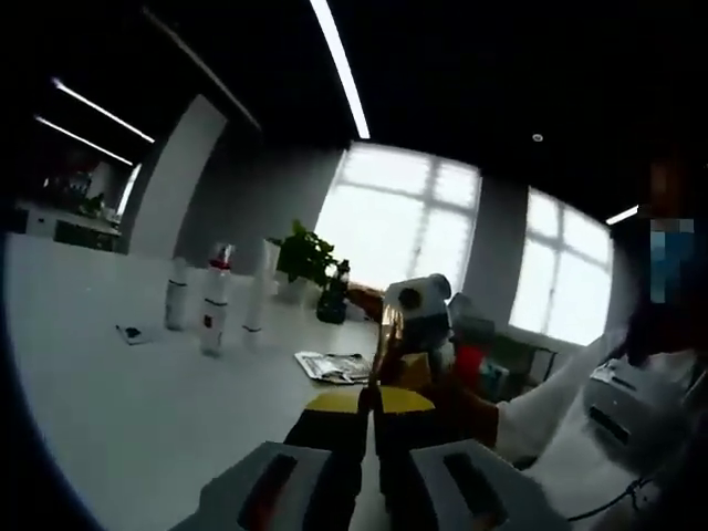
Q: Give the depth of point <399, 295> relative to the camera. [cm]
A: Approximately 26.7 cm.
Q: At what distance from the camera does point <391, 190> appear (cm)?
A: Close to 240.9 cm.
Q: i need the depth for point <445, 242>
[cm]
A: Point <445, 242> sits about 227.1 cm away.
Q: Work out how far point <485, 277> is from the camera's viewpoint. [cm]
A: Roughly 217.2 cm.
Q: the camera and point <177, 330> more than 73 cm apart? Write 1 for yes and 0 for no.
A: 0
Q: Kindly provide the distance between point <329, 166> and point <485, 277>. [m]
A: About 2.152 m apart.
